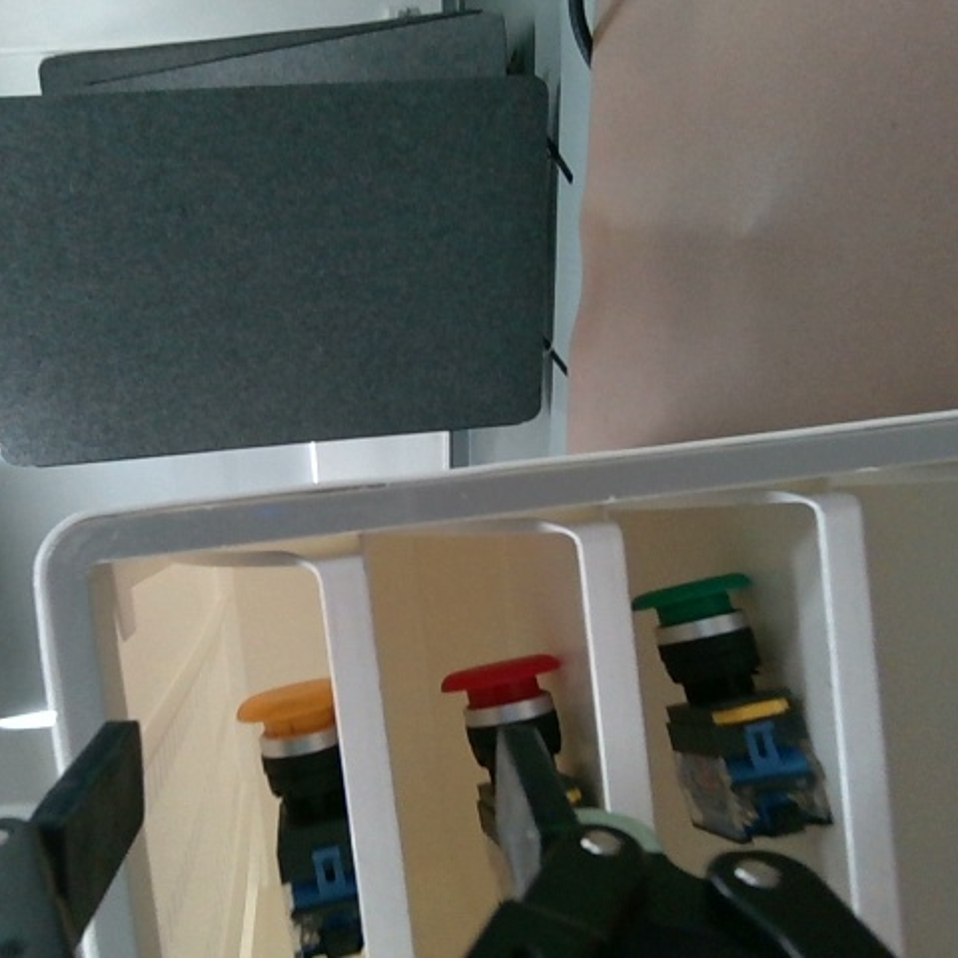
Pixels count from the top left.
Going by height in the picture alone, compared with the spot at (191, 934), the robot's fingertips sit higher.
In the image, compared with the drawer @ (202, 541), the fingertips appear lower.
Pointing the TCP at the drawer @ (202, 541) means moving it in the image up.
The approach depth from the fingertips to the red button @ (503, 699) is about 7.6 centimeters.
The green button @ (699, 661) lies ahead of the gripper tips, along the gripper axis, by 8.2 centimeters.
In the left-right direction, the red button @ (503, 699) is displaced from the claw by 5.3 centimeters right.
